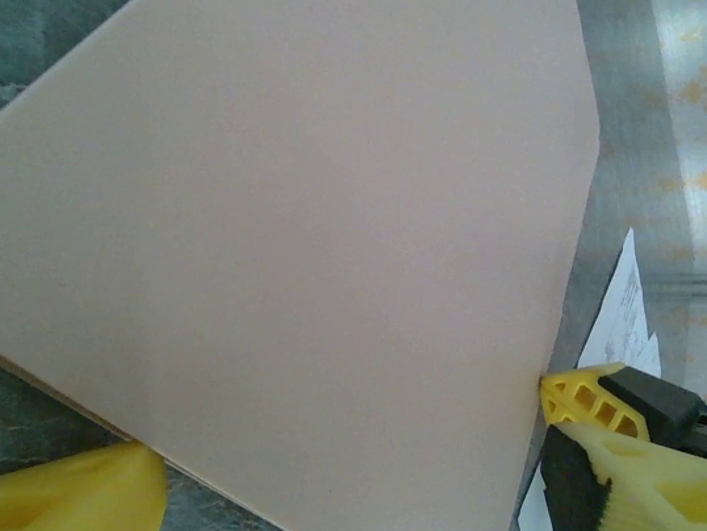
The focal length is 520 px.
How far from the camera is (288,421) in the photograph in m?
0.13

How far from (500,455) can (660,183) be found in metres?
0.47

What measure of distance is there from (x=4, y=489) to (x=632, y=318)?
1.518 ft

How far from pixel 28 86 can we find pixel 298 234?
0.06 metres

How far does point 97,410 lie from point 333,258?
0.07m

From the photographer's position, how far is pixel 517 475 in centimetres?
24.5

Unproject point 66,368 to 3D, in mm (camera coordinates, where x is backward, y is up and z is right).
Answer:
(-84, -17, -48)

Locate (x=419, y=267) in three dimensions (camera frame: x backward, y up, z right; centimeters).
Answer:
(-17.5, -0.1, 2.2)

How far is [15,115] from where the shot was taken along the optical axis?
7.9 centimetres

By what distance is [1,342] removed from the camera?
0.254 ft

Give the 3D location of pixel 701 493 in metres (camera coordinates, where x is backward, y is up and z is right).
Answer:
(-0.070, -0.031, 0.047)

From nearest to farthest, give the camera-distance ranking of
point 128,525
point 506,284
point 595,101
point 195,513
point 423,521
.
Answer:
point 128,525, point 195,513, point 423,521, point 506,284, point 595,101

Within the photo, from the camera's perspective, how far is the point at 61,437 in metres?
0.09

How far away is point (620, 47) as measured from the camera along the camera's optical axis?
42.8 cm

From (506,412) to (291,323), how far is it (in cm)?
14.7

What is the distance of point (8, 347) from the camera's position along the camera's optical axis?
0.08 meters

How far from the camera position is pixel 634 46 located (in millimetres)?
471

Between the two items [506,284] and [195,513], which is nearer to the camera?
[195,513]

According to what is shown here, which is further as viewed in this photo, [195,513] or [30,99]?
[195,513]

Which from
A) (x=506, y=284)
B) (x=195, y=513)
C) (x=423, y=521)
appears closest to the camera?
(x=195, y=513)

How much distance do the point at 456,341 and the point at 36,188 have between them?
15.3 centimetres

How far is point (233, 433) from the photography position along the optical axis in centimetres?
11.3

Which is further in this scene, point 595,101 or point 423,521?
point 595,101
